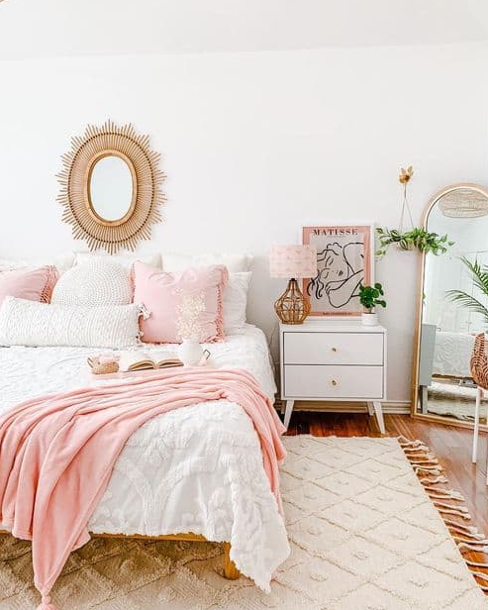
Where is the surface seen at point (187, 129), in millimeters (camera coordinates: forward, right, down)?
(3762, -391, -1216)

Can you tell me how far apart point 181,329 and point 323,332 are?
2.91 ft

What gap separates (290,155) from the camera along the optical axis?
371 cm

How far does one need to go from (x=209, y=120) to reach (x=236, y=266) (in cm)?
105

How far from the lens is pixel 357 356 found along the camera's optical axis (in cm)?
332

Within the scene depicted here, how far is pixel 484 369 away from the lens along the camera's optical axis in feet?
9.00

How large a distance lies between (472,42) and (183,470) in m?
3.32

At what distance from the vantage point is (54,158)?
152 inches

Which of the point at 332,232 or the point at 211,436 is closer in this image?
the point at 211,436

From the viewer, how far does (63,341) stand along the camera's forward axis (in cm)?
290

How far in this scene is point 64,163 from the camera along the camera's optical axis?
3849 mm

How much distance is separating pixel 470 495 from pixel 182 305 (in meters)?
1.74

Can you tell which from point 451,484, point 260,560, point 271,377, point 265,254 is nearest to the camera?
point 260,560

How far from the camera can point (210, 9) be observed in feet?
11.1

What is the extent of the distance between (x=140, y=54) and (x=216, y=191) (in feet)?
3.51

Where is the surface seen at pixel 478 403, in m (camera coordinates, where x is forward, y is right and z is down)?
(2.85, 1.23, 0.52)

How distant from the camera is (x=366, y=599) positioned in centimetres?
176

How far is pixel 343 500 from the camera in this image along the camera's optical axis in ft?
8.02

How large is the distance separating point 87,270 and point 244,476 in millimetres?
2038

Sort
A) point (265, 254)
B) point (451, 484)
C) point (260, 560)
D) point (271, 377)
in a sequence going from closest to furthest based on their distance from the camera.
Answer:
1. point (260, 560)
2. point (451, 484)
3. point (271, 377)
4. point (265, 254)

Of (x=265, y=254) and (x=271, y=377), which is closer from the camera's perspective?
(x=271, y=377)

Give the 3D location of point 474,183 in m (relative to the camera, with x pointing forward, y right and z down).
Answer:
(3.55, 1.49, -0.78)

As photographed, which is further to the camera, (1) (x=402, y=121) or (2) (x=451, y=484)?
(1) (x=402, y=121)
